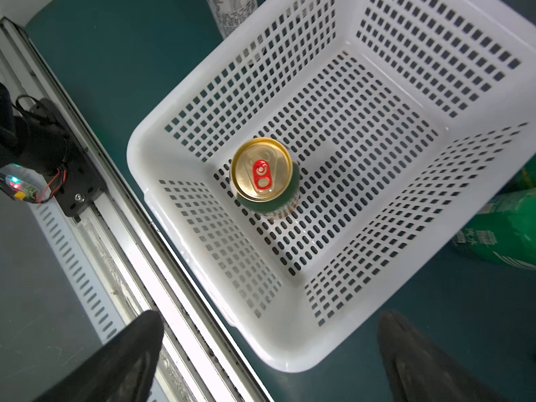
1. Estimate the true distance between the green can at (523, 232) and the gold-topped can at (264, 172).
About 21.4 cm apart.
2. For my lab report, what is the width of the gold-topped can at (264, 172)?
Around 6.1 cm across.
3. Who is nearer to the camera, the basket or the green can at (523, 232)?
It's the green can.
